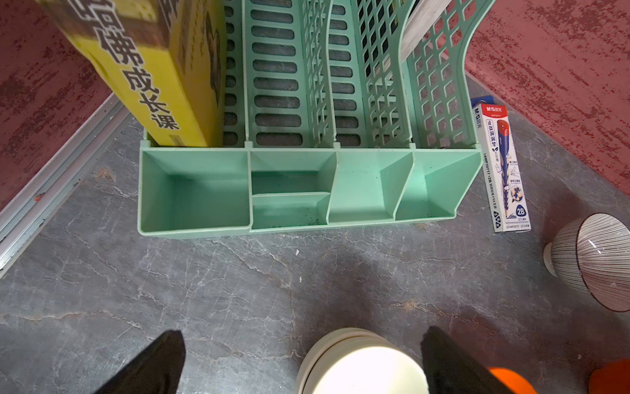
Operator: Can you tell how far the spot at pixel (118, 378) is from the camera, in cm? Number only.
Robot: 6.7
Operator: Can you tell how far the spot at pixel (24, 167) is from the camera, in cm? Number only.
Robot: 25.8
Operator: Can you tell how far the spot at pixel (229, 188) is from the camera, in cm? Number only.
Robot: 27.9
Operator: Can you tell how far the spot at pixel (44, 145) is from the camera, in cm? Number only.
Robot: 26.8
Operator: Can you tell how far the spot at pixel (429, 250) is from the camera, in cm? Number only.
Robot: 33.9
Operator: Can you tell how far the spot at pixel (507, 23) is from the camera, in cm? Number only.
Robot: 36.8
